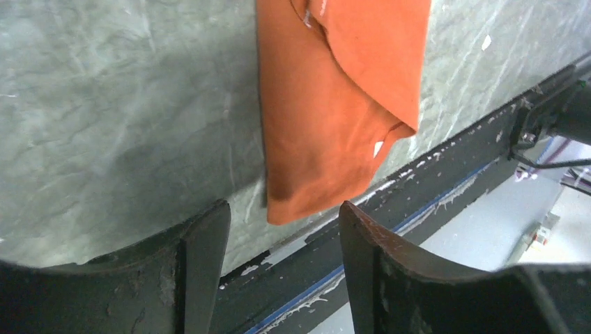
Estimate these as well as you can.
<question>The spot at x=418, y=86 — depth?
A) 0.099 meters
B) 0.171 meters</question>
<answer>B) 0.171 meters</answer>
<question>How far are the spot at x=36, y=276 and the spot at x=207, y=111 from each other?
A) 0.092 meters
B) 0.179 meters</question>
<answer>A) 0.092 meters</answer>
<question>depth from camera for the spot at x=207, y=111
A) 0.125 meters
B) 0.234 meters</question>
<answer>A) 0.125 meters</answer>
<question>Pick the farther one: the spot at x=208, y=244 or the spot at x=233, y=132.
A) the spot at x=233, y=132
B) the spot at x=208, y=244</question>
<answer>A) the spot at x=233, y=132</answer>
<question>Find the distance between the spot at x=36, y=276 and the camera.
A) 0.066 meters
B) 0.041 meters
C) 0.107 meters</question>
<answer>B) 0.041 meters</answer>
